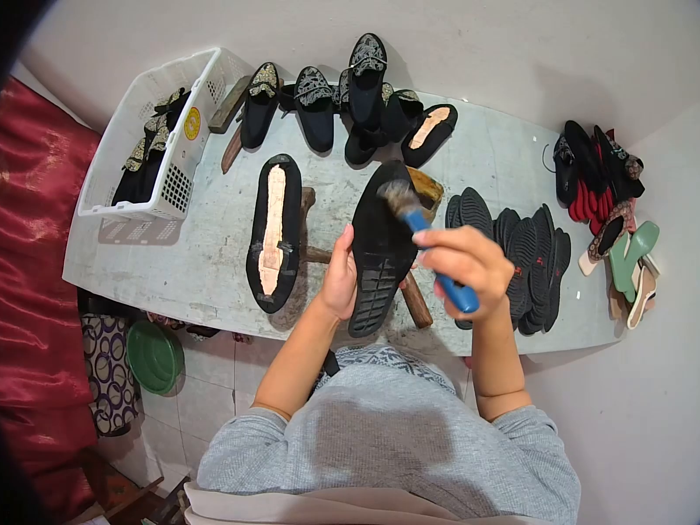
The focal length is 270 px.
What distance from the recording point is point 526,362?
36.24 inches

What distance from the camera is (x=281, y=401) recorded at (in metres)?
0.326

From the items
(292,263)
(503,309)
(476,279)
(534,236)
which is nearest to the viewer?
(476,279)

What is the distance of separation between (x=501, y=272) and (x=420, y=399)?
0.173 metres

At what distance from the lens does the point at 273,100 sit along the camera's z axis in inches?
22.78

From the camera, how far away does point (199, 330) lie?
116.1 cm

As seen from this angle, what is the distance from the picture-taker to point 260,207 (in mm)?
382

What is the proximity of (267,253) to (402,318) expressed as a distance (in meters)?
0.298

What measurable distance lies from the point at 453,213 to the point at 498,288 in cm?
39.1

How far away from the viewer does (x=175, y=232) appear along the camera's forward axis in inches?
22.05

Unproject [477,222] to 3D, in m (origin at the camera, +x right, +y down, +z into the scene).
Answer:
(0.262, -0.084, 0.507)

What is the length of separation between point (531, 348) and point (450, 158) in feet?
1.663

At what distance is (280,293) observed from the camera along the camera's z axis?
396 millimetres

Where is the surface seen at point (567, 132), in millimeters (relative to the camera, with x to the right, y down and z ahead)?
(649, -401, 545)

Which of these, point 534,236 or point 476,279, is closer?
point 476,279

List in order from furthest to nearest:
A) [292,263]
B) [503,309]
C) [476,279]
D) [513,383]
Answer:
[292,263] → [513,383] → [503,309] → [476,279]

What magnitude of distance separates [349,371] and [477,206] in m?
0.423

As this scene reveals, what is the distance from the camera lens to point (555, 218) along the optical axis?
1.827 ft

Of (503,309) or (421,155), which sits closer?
(503,309)

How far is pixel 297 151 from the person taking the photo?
59.3cm

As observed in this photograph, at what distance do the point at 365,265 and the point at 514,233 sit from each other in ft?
1.293

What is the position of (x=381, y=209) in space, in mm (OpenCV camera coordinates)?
(33, -57, 286)
